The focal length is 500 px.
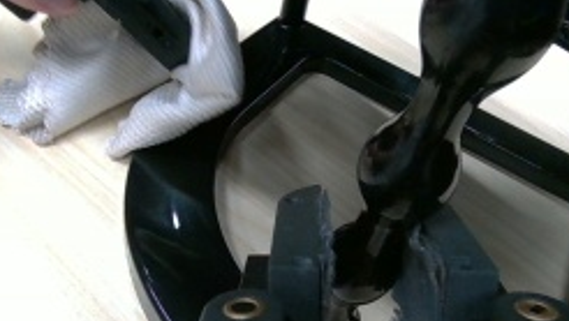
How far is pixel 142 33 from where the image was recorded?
0.788 feet

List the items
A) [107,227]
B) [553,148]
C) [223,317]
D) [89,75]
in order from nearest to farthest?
[223,317]
[107,227]
[89,75]
[553,148]

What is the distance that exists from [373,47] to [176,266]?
9.10 inches

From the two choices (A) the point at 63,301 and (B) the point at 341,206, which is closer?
(A) the point at 63,301

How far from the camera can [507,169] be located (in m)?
0.295

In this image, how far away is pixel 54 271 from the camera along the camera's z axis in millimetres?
203

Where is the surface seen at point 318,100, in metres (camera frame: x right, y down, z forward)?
(0.021, -0.036, 0.307)

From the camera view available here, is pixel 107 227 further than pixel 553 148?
No

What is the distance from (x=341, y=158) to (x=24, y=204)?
0.508 feet

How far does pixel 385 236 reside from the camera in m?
0.094

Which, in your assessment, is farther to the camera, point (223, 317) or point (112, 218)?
point (112, 218)

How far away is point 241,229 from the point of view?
232mm

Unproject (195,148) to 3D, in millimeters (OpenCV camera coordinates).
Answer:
(-43, -5, 248)

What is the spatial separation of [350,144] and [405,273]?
19.6 cm

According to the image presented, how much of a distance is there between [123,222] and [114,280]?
0.029m

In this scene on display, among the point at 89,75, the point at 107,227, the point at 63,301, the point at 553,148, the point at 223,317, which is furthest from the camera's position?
the point at 553,148

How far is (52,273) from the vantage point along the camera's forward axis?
202 mm

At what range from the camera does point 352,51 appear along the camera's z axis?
329 millimetres

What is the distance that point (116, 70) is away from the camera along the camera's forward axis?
9.84 inches

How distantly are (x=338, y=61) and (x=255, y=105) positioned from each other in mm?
71

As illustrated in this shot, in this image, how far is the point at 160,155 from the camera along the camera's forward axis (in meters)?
0.240

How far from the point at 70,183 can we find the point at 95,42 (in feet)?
0.223

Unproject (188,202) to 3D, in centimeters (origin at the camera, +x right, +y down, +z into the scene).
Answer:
(-4.2, 1.9, 22.3)
